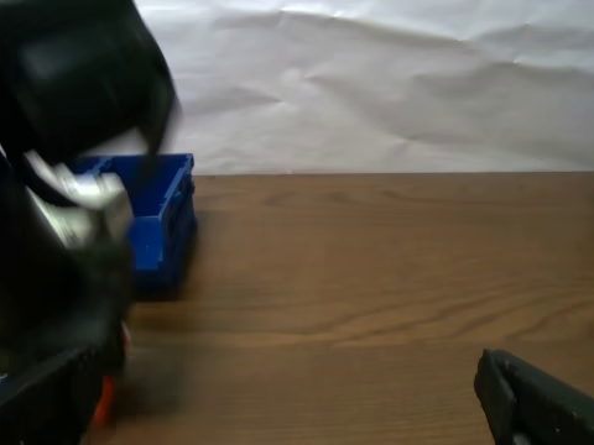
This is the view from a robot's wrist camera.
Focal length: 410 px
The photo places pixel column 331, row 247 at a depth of forty-four centimetres.
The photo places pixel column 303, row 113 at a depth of fifty-five centimetres.
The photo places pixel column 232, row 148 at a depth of fifty-seven centimetres.
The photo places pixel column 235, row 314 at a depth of thirty-five centimetres.
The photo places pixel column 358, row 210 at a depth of fifty-two centimetres.
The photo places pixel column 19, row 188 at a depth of seventeen centimetres.
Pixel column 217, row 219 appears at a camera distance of forty-nine centimetres.
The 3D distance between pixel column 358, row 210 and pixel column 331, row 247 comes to nine centimetres.
